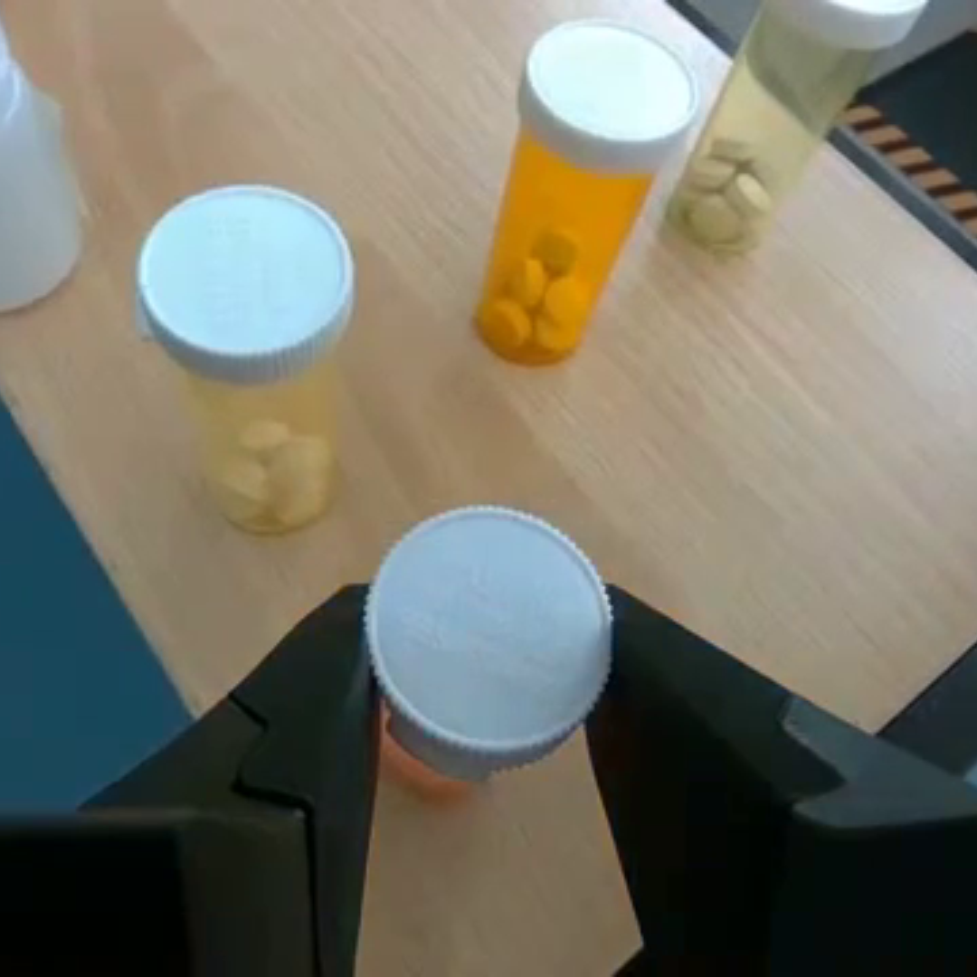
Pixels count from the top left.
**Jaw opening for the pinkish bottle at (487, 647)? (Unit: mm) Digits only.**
25

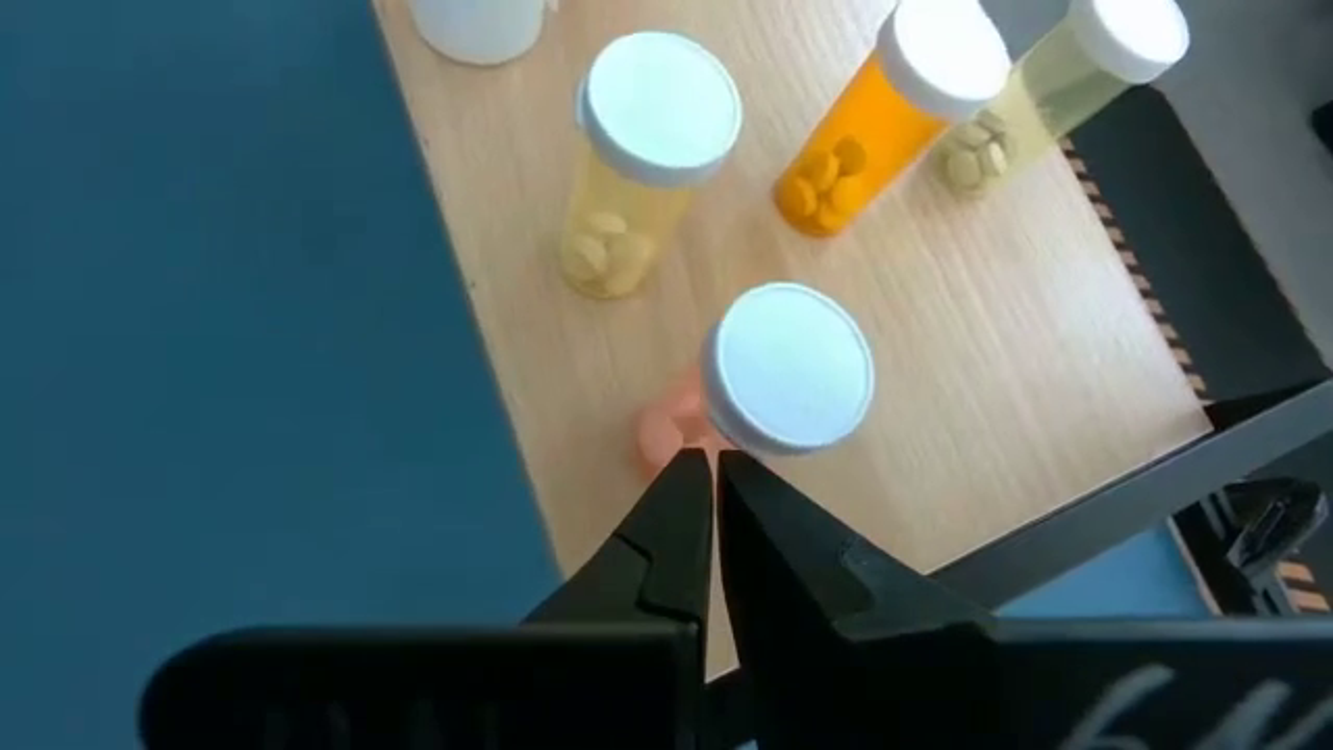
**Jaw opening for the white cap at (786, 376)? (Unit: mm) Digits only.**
26

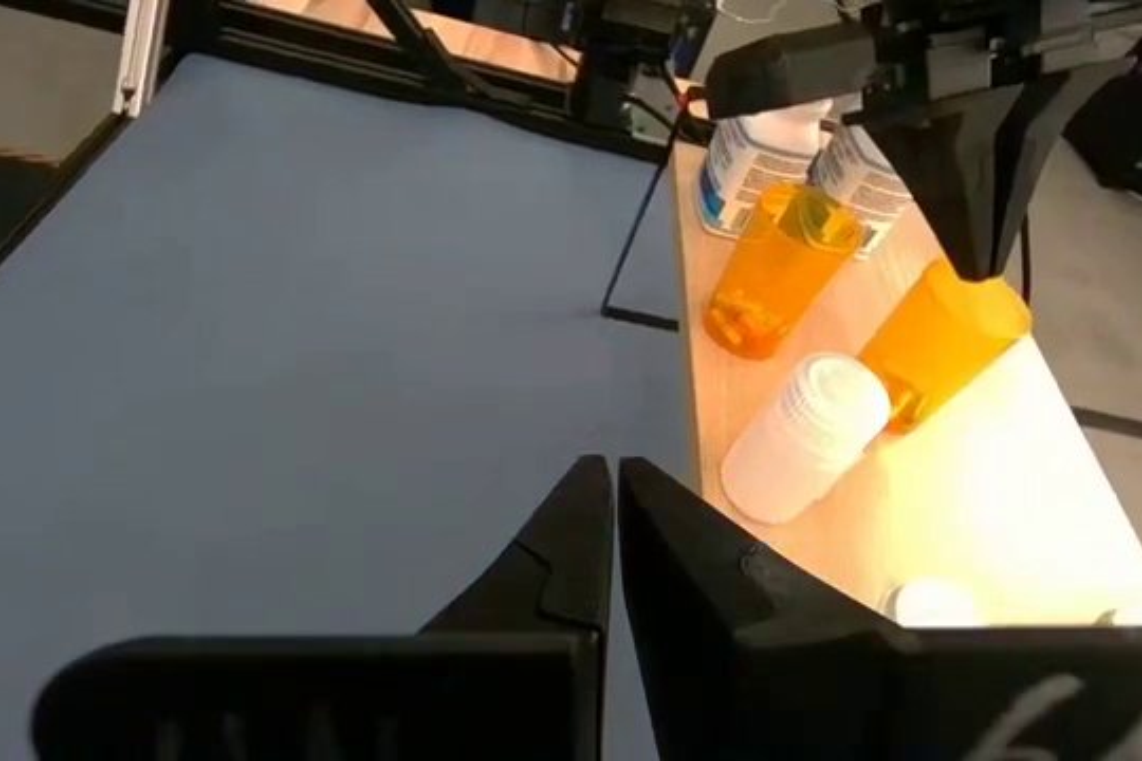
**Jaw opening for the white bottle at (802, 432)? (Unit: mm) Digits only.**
32

